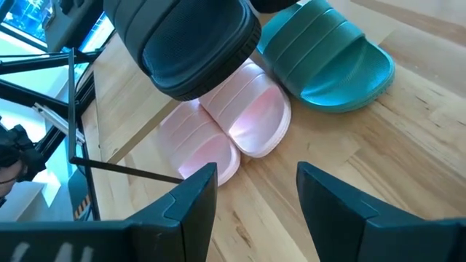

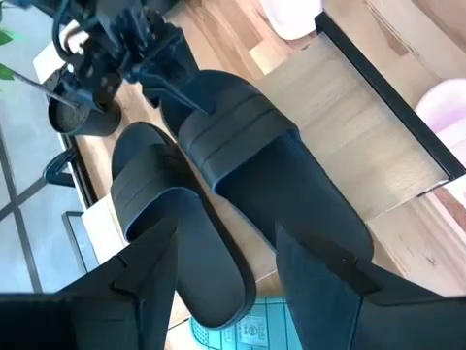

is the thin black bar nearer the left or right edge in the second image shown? right
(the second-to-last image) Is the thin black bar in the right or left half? left
